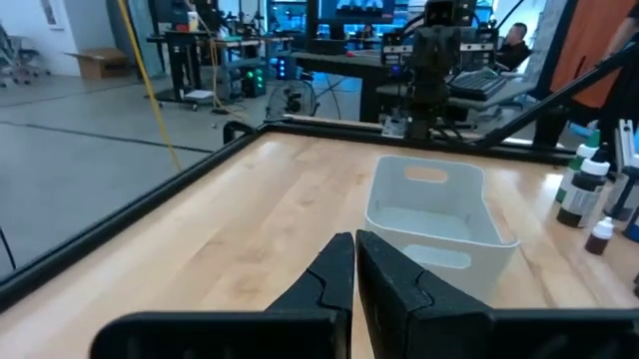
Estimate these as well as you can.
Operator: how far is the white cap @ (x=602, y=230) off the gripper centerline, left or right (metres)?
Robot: 0.337 to the right
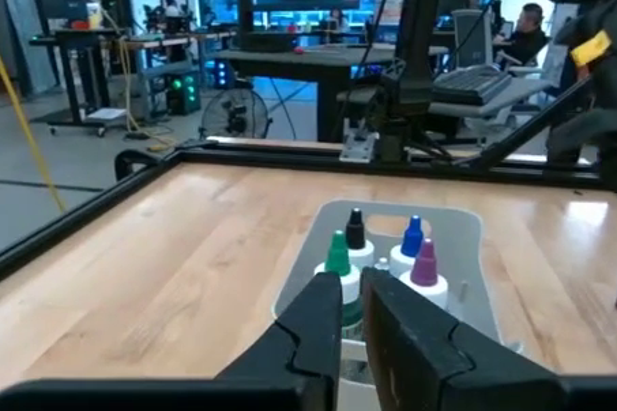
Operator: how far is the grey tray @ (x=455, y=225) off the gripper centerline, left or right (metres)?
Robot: 0.119 to the right
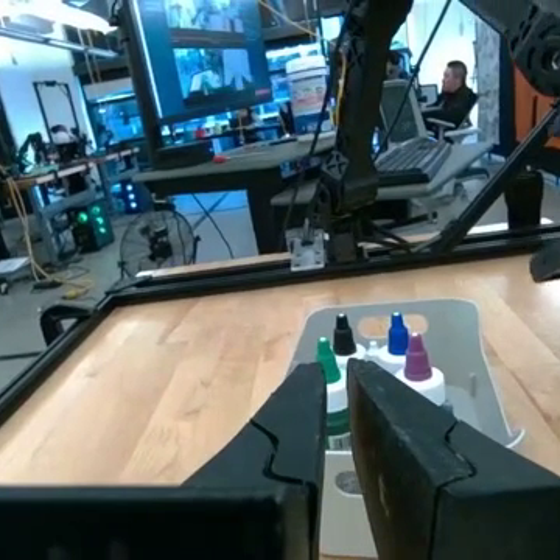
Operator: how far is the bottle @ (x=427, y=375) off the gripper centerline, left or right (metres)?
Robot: 0.070 to the right
